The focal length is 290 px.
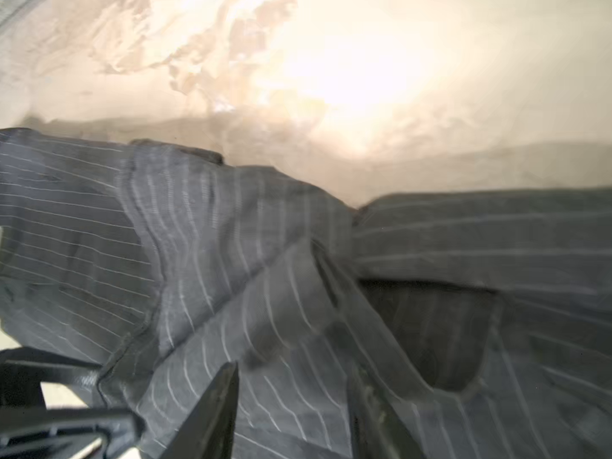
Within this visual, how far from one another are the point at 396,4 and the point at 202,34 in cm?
15.9

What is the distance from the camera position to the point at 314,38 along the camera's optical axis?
7.64 inches

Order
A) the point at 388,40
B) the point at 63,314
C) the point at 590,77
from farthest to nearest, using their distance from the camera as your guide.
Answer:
the point at 63,314
the point at 388,40
the point at 590,77

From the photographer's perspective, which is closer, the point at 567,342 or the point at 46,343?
the point at 567,342

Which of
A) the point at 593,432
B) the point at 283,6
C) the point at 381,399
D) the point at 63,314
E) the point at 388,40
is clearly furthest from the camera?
the point at 63,314

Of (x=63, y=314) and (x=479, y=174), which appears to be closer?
(x=479, y=174)

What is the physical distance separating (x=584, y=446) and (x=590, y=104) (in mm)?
134

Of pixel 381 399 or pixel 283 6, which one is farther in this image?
pixel 283 6

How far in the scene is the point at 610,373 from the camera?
117 millimetres

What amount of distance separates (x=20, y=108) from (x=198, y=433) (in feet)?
1.657

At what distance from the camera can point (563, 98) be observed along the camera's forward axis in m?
0.140

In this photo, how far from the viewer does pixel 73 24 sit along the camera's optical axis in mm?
325

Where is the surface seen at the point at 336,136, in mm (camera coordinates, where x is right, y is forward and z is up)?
(19, 183, 56)

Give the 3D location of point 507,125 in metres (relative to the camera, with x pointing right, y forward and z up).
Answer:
(0.101, 0.148, 0.049)

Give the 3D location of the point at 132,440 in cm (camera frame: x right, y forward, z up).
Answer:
(-8.1, 13.2, -9.1)

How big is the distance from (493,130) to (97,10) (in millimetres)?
410

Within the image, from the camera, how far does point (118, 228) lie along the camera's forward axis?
245 mm

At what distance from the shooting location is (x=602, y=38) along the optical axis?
136 millimetres

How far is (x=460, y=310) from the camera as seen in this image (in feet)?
0.452

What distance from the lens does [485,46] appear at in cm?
15.4

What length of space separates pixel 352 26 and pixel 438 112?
7.9 centimetres

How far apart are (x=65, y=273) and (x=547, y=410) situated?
363 mm

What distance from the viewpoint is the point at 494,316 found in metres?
0.133
